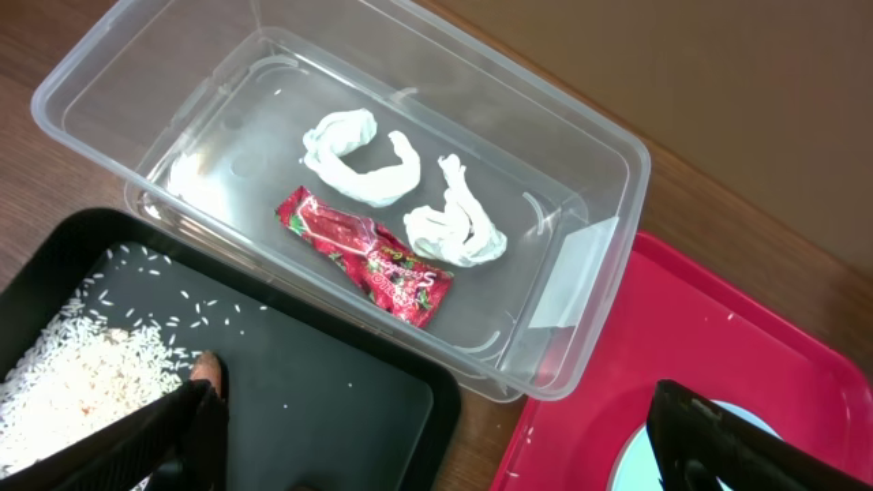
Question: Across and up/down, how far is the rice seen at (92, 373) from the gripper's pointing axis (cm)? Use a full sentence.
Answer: In the end effector's frame, pointing the fingers straight at the rice seen at (92, 373) calls for a shift of 21.7 cm to the left and 12.1 cm down.

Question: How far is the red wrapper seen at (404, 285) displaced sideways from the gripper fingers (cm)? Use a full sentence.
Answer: Measured sideways from the fingers, the position of the red wrapper seen at (404, 285) is 2.3 cm to the left.

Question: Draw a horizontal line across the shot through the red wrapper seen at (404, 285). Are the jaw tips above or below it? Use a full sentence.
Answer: In the shot, the jaw tips are below the red wrapper seen at (404, 285).

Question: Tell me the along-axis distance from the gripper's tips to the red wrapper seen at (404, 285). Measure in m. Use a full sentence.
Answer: The gripper's remaining advance to be level with the red wrapper seen at (404, 285) is 0.206 m.

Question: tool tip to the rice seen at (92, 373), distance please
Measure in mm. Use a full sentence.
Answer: The rice seen at (92, 373) sits 285 mm from the gripper's fingertips.

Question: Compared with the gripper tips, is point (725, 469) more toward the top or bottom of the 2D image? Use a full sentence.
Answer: Point (725, 469) is nearer the bottom of the 2D image than the gripper tips.

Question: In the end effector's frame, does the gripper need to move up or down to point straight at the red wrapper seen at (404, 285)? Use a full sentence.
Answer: In the gripper's frame, the vertical direction toward the red wrapper seen at (404, 285) is down.

